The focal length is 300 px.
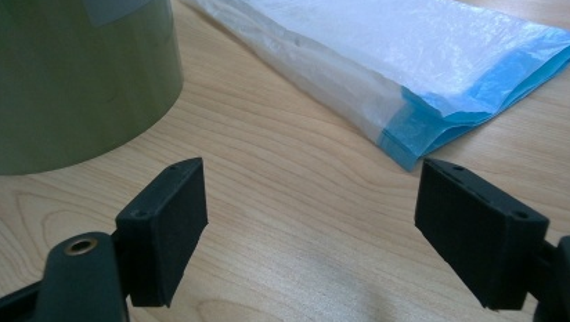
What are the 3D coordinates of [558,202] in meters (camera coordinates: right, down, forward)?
(0.142, 0.022, 0.155)

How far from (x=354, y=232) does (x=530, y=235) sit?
86mm

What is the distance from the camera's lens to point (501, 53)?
23.8 centimetres

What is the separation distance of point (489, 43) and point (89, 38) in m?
0.29

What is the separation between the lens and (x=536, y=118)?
0.656 ft

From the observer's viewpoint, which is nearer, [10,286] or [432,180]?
[432,180]

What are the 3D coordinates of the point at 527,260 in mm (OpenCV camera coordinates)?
(53, 22, 65)

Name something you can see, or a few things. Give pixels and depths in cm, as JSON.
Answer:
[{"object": "bucket", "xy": [76, 76], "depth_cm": 15.1}, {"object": "bag", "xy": [408, 55], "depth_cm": 25.8}]

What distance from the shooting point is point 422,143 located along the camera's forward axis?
167 millimetres

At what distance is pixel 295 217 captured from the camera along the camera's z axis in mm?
152

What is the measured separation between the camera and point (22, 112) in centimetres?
14.9

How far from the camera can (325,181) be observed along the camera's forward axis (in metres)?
0.17

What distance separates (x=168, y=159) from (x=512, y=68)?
0.25m

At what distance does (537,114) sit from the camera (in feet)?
0.67

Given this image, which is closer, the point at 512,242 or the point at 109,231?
the point at 512,242

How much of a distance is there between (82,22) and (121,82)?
3.6cm

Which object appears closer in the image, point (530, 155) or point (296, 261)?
point (296, 261)

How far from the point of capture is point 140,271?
6.7cm
